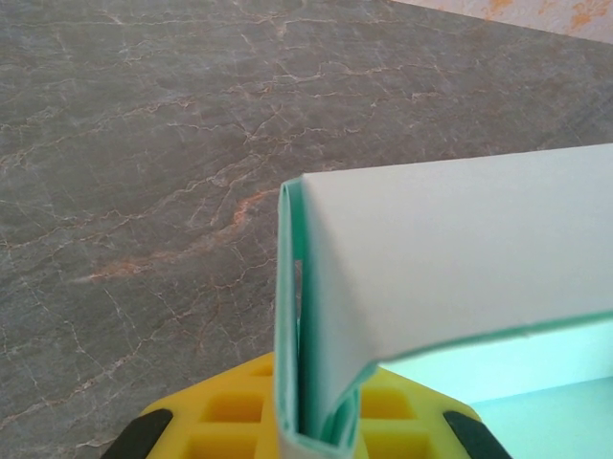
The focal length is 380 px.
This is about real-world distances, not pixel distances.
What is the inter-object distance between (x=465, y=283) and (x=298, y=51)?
0.32 metres

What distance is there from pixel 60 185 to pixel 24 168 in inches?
0.88

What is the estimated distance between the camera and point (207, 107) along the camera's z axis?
277 millimetres

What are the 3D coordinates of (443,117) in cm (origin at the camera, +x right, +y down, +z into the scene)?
(13.4, -10.7, 35.5)

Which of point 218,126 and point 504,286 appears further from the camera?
point 218,126

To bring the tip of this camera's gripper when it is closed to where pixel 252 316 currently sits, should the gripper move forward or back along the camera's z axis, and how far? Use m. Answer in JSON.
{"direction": "forward", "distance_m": 0.122}

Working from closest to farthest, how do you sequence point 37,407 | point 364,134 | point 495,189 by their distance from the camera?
point 495,189 < point 37,407 < point 364,134

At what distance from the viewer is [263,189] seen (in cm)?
25.8

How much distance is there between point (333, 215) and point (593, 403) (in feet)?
0.55

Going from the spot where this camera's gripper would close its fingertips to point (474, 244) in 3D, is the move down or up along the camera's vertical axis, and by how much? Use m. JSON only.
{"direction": "up", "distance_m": 0.032}

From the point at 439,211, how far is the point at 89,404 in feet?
0.58

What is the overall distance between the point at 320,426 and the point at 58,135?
248mm

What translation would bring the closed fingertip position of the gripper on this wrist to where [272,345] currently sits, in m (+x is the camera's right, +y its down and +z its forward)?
(-0.018, 0.030, 0.118)

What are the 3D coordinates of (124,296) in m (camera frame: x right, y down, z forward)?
(-0.095, 0.036, 0.200)

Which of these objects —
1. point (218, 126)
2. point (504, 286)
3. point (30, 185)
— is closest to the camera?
point (504, 286)

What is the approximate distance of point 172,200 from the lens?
0.23 meters

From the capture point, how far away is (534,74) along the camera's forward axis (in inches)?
17.65

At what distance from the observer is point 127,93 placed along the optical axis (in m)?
0.26

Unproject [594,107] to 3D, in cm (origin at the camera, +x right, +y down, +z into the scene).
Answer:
(35.3, -14.9, 45.1)

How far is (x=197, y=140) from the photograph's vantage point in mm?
261

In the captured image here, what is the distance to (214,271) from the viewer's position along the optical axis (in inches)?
8.70

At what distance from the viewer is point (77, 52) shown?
26.6 centimetres

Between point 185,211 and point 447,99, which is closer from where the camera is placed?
point 185,211

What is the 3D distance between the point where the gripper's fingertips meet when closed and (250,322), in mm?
125

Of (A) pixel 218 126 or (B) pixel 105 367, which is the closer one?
(B) pixel 105 367

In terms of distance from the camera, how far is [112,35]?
0.28 meters

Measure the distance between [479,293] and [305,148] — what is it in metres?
0.23
